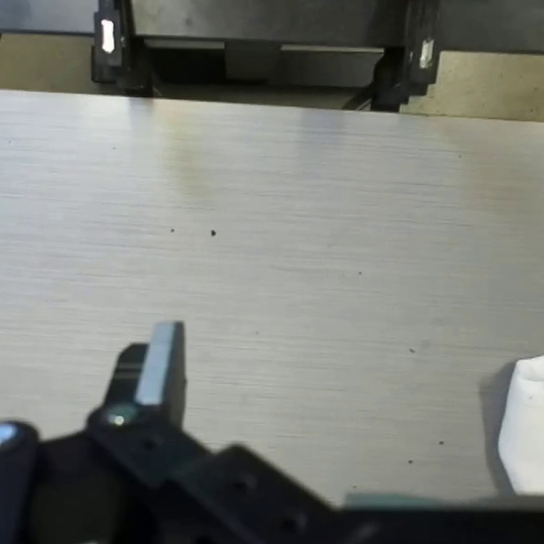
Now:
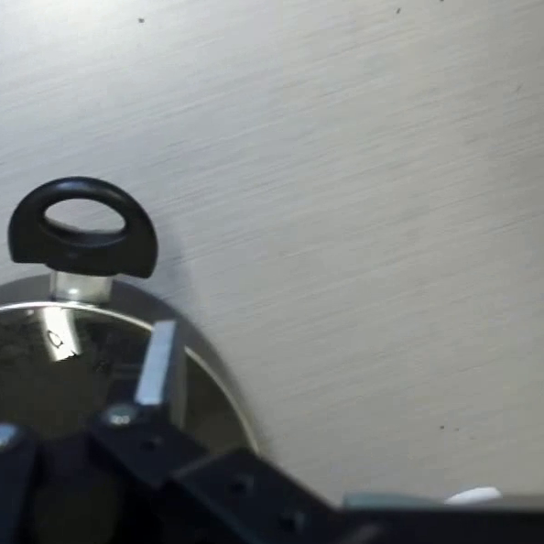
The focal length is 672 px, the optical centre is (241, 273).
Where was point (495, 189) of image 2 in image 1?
[213, 407]
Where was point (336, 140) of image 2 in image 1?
[87, 315]
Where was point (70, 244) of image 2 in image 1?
out of view
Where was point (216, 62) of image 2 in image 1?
[5, 214]
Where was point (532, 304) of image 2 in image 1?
hidden
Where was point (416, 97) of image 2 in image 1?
[166, 305]
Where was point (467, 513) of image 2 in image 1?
on the gripper
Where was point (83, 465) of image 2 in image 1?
on the gripper
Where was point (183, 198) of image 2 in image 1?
out of view
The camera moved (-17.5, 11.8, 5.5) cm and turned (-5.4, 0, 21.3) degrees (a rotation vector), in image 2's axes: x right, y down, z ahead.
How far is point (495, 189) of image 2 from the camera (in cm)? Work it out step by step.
Match in image 1: (213, 407)
Lens distortion: small
Without the rotation = (213, 407) rotated by (5.4, 0, -21.3) degrees = (252, 345)
Parallax in x = 252 - 495 = -243 px
Pixels from centre = 252 - 241 = 11 px
Depth = (focal length * move right - pixels from centre * move ahead) / parallax = (672 * (-17.5) - 11 * 5.5) / (-243) = (-11760 - 60.5) / (-243) = -11820.5 / (-243) = 48.6 cm
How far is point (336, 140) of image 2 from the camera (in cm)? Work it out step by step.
Match in image 1: (87, 315)
Lens distortion: small
Without the rotation = (87, 315) rotated by (5.4, 0, -21.3) degrees = (102, 306)
Parallax in x = 102 - 336 = -234 px
Pixels from centre = 102 - 241 = -139 px
Depth = (focal length * move right - pixels from centre * move ahead) / parallax = (672 * (-17.5) - (-139) * 5.5) / (-234) = (-11760 - (-764.5)) / (-234) = -10995.5 / (-234) = 47.0 cm
